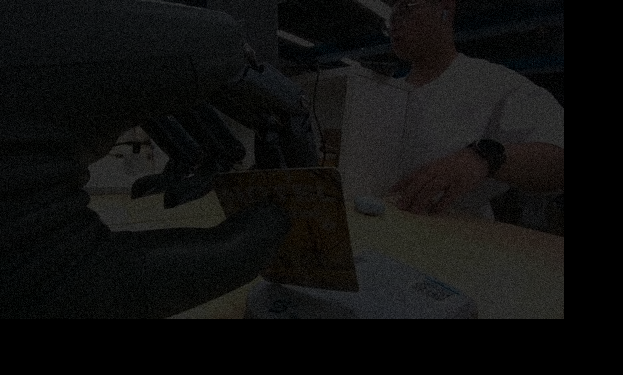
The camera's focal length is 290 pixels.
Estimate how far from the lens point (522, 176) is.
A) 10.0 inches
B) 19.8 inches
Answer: B
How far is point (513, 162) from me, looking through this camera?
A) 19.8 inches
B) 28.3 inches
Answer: A
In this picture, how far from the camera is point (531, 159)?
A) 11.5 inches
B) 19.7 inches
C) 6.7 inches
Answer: B
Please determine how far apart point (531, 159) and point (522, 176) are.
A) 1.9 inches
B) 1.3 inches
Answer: B
